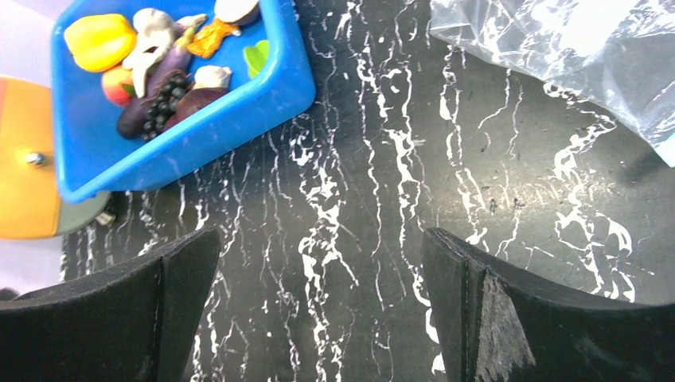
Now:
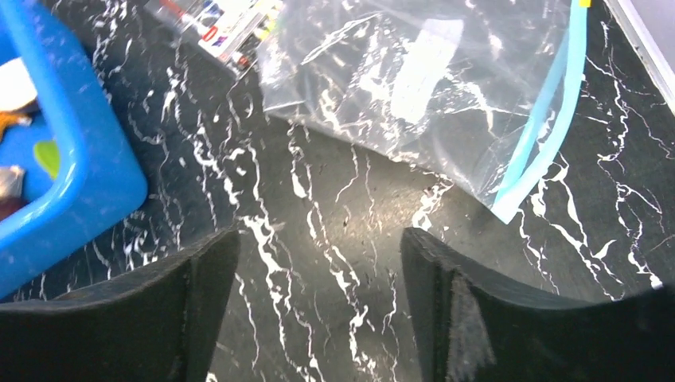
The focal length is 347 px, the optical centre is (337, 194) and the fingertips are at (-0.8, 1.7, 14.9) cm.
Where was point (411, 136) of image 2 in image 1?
[579, 66]
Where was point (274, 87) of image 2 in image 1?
[444, 6]
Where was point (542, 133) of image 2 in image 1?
out of view
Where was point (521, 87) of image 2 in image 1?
out of view
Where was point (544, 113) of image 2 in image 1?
out of view
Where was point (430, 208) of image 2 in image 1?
[579, 149]
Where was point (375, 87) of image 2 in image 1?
[549, 16]
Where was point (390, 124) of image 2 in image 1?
[556, 55]
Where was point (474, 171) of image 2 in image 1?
[646, 107]
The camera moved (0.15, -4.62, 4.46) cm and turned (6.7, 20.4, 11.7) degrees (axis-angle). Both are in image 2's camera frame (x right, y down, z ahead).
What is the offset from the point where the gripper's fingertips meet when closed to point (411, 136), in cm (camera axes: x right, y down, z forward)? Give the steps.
Same point in image 1: (579, 66)
Lens distortion: small
Without the rotation = (579, 66) rotated by (-6.7, -20.4, -11.7) degrees = (402, 98)
Disparity in y = 98 − 136 = -38 px
Pixels from centre = 98 − 194 = -96 px
Depth = (focal length × move down − pixels from centre × move ahead) ÷ disparity = (347 × (-4.62) − (-96) × 4.46) ÷ (-38) = (-1603.14 − (-428.16)) ÷ (-38) = -1174.98 ÷ (-38) = 30.9 cm
Right of the camera = (x − centre x) × depth ÷ focal length = (411 − 337) × 30.9 ÷ 347 = 6.6 cm
Down from the camera = (y − centre y) × depth ÷ focal length = (136 − 194) × 30.9 ÷ 347 = -5.2 cm
Offset = (right, down, depth) − fingertips = (6.6, -5.2, 30.9) − (-0.8, 1.7, 14.9) = (7.4, -6.9, 16.0) cm
Would the fingertips close on that exact spot? no
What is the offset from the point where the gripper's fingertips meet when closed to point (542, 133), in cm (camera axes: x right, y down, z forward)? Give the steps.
Same point in image 1: out of view, so can't triangulate
Estimated depth ≈ 26.8 cm
Right of the camera ≈ 16.0 cm
Down from the camera ≈ -4.8 cm
Offset = (right, down, depth) − fingertips = (16.0, -4.8, 26.8) − (-0.8, 1.7, 14.9) = (16.8, -6.5, 11.9) cm
Would the fingertips close on that exact spot? no
